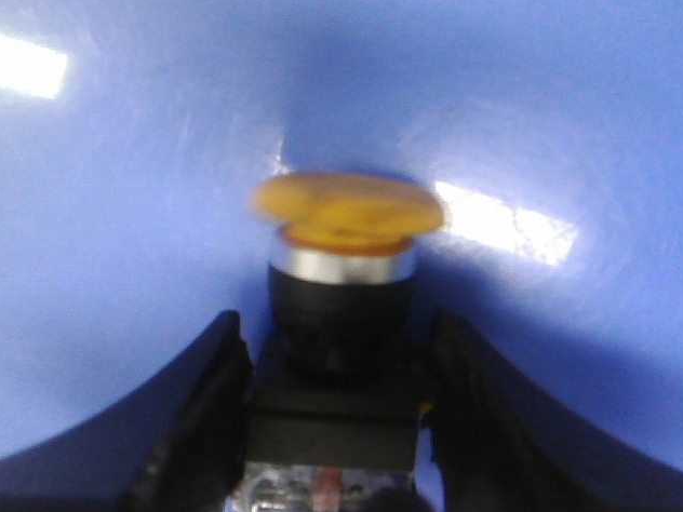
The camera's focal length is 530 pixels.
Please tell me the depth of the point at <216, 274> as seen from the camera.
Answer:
About 13.2 centimetres from the camera.
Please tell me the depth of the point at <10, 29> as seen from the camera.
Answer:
About 12.3 centimetres from the camera.
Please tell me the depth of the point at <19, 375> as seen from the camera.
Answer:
About 14.0 centimetres from the camera.
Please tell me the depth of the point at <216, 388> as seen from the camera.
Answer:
About 9.3 centimetres from the camera.
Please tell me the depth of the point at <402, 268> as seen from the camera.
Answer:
About 10.7 centimetres from the camera.
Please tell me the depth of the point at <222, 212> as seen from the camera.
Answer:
About 12.9 centimetres from the camera.
